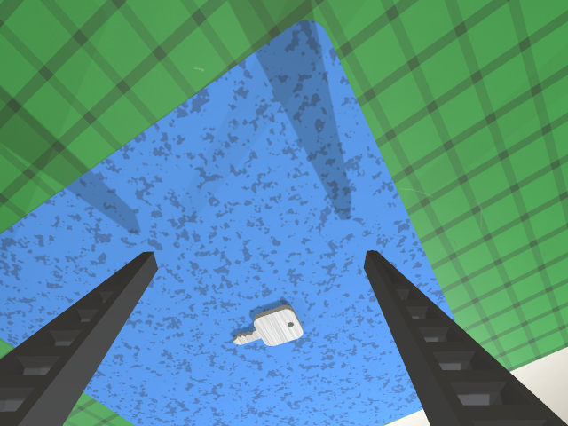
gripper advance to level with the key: 0.007 m
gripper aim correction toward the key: right by 0.005 m, then down by 0.059 m
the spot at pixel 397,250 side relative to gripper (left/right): right
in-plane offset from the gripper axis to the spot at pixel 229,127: left by 0.013 m, then up by 0.062 m
